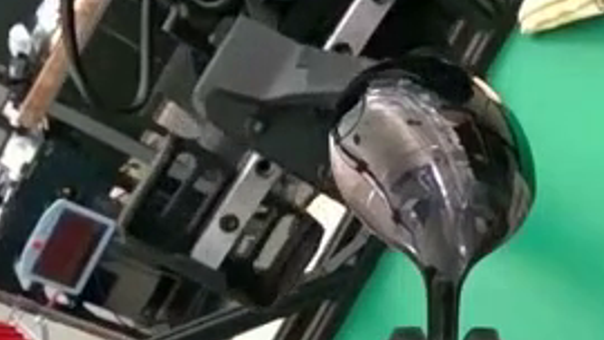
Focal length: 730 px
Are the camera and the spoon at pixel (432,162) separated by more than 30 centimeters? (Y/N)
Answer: N
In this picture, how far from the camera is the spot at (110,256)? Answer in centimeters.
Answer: 295.0 centimeters
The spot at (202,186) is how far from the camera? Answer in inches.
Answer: 8.6 inches
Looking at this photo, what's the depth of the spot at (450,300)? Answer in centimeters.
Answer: 10.1 centimeters
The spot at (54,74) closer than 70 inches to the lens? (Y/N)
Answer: N
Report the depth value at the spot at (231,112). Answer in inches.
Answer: 7.8 inches
